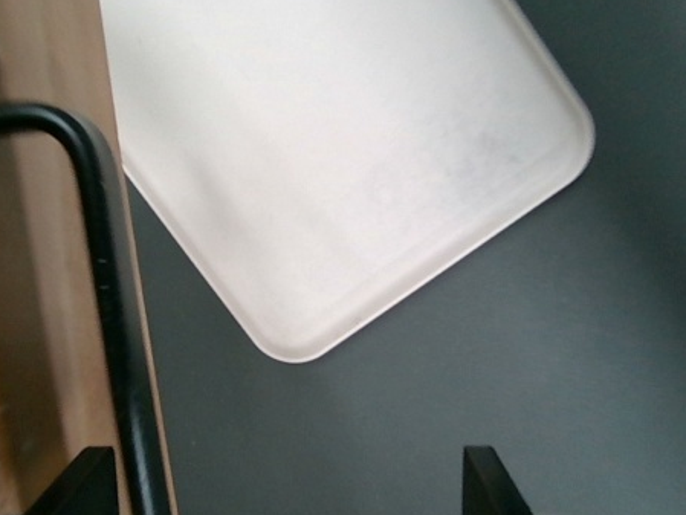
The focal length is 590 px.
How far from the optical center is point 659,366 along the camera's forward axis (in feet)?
1.403

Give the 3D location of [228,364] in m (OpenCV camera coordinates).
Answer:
(-0.085, 0.079, 0.433)

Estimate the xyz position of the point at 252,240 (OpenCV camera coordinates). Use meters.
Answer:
(-0.064, -0.012, 0.417)

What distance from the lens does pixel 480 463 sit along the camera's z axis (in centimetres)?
12.8

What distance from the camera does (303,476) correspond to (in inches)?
17.52

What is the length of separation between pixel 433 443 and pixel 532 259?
15.4 cm

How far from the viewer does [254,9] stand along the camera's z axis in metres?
0.393

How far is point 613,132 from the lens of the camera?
0.403 m

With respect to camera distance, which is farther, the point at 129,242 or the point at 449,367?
the point at 449,367

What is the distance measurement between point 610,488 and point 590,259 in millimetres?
174

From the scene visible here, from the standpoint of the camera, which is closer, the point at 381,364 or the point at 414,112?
the point at 414,112

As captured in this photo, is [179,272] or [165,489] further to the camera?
[179,272]

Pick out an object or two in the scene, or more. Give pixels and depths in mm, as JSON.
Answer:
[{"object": "black bar handle", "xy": [113, 332], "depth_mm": 142}]

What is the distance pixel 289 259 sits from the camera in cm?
41.9

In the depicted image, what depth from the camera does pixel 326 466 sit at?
0.444m

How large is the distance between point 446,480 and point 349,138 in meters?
0.263

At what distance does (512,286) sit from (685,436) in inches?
6.72

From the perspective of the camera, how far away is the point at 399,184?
0.410m
